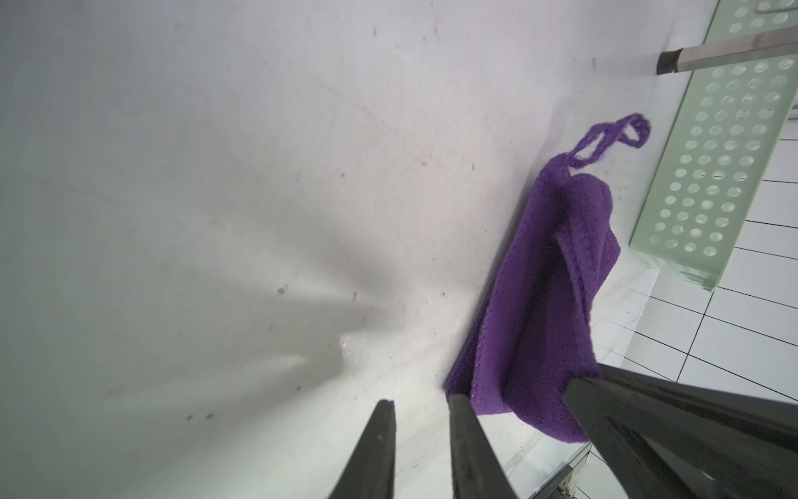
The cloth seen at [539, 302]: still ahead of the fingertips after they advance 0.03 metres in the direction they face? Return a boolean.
true
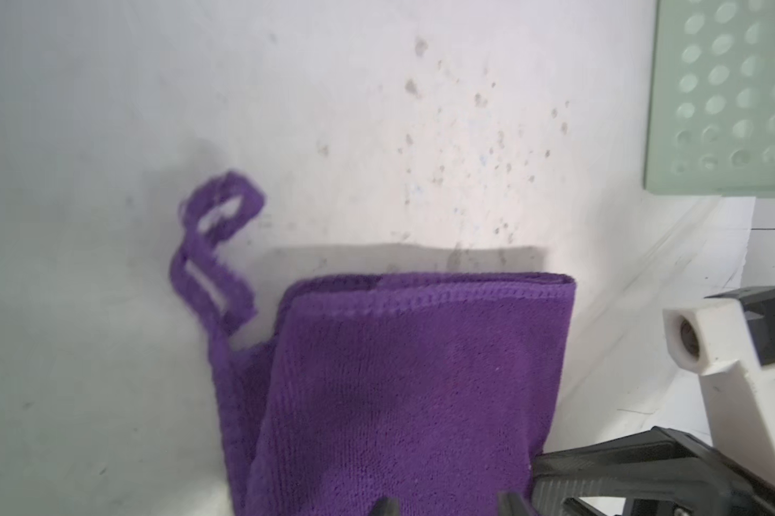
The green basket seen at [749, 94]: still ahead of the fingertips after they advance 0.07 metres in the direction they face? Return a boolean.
true
